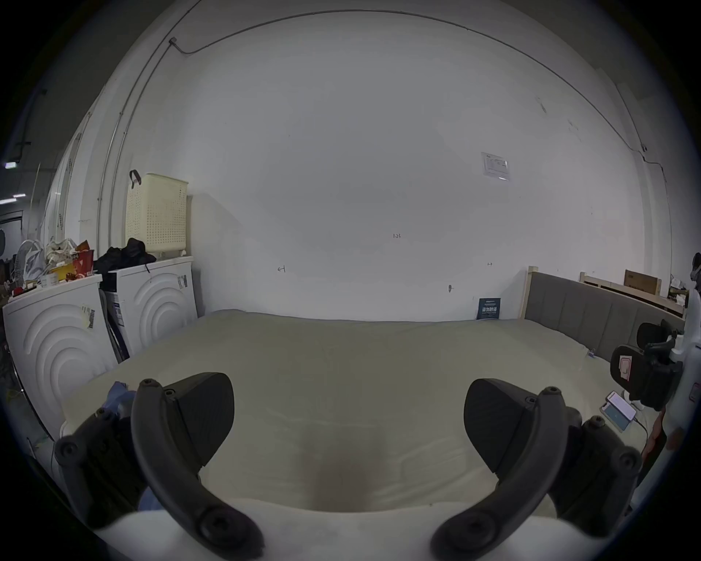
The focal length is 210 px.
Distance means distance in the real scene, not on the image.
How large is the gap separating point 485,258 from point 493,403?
1.279 m

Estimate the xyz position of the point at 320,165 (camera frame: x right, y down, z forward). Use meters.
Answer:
(-0.173, -0.645, 1.025)

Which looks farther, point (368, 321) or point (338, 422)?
point (368, 321)

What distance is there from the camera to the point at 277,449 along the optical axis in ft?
1.044

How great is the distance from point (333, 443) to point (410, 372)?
36.2 cm

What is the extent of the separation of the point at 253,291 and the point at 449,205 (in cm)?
125.6

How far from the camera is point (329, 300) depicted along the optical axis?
1.152 meters

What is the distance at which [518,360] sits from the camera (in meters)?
0.601

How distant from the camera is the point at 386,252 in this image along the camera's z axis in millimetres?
1098

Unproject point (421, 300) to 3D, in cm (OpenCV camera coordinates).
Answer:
(40.3, 10.8, 113.6)

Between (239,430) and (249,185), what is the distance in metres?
1.207

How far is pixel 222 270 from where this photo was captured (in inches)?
45.45

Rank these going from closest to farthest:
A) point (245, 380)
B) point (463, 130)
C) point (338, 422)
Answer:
point (338, 422), point (245, 380), point (463, 130)

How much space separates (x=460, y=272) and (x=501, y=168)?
29.94 inches

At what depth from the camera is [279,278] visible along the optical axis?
45.10 inches

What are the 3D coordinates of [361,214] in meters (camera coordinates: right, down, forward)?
(0.054, -0.358, 1.069)

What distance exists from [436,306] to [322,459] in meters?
1.021

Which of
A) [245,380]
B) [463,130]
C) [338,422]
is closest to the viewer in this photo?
[338,422]

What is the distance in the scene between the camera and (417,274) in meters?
1.113

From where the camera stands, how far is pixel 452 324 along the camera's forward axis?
103.6cm

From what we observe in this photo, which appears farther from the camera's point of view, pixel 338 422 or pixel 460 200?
pixel 460 200

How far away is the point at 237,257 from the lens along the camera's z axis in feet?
3.727
